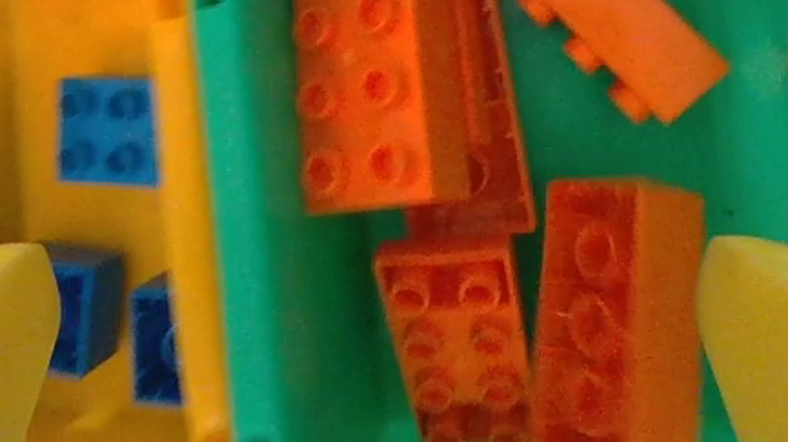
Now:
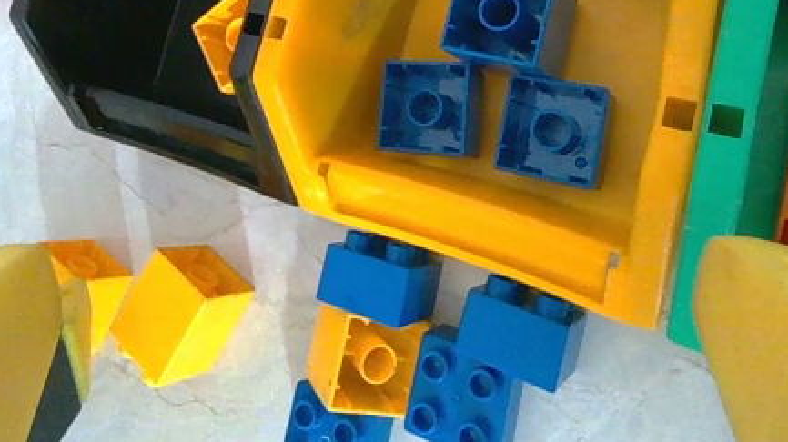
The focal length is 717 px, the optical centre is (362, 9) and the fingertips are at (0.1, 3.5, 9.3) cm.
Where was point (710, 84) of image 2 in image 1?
[231, 424]
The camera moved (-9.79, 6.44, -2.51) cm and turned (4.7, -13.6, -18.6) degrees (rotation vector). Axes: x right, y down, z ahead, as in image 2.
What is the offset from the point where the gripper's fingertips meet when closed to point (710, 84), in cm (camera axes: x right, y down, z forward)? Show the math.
In image 1: (231, 424)
Lens distortion: small
With the camera's turn undone = (231, 424) rotated by (-4.7, 13.6, 18.6) degrees = (261, 450)
Parallax in x = 261 - 710 = -449 px
Pixels from centre = 261 - 362 = -101 px
Depth = (focal length * move right - pixels from centre * move ahead) / parallax = (717 * (-9.79) - (-101) * (-2.51)) / (-449) = (-7019.43 - 253.51) / (-449) = -7272.94 / (-449) = 16.2 cm
Right of the camera = (x - centre x) * depth / focal length = (710 - 362) * 16.2 / 717 = 7.9 cm
Down from the camera = (y - centre y) * depth / focal length = (84 - 9) * 16.2 / 717 = 1.7 cm
Offset = (right, down, depth) - fingertips = (7.9, 1.7, 16.2) - (0.1, 3.5, 9.3) = (7.8, -1.8, 6.9) cm
Is that point where the fingertips would close? no
